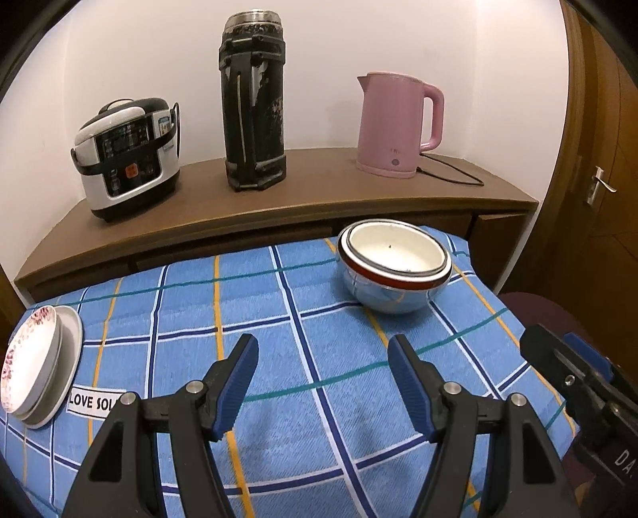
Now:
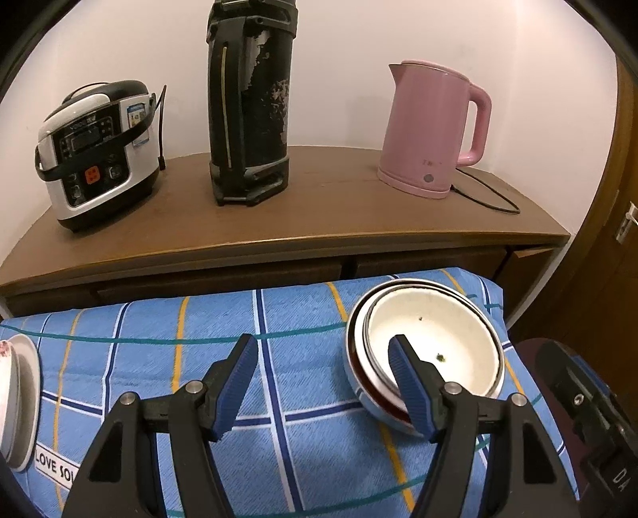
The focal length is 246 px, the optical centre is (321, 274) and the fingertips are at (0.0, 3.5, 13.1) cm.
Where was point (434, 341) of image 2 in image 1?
[402, 260]
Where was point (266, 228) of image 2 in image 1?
[275, 202]
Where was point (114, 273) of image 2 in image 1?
[152, 244]
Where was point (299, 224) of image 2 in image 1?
[298, 199]
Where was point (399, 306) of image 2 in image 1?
[371, 236]
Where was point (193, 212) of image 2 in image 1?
[214, 198]
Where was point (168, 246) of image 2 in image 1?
[200, 218]
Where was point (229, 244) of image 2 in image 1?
[248, 213]
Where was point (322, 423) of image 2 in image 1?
[328, 316]
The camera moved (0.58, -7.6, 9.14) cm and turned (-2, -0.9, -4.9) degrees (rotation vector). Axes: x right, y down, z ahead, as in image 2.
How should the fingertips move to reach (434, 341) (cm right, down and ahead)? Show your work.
Same point in image 1: (402, 260)
Lens distortion: too large to triangulate
Estimated depth ~ 19.3 cm
Right of the camera ~ 9.9 cm
Down from the camera ~ 5.9 cm
From the fingertips = (right, down, depth) - fingertips = (9.9, 5.9, 19.3) - (0.0, 3.5, 13.1) = (9.9, 2.4, 6.2) cm
If I closed now, would that point be between the fingertips? no
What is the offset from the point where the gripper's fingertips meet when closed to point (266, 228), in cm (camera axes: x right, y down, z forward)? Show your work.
Same point in image 1: (275, 202)
Lens distortion: too large to triangulate
Estimated depth ~ 25.7 cm
Right of the camera ~ -5.9 cm
Down from the camera ~ -4.9 cm
From the fingertips = (right, down, depth) - fingertips = (-5.9, -4.9, 25.7) - (0.0, 3.5, 13.1) = (-5.9, -8.4, 12.6) cm
If I closed now, would that point be between the fingertips? no
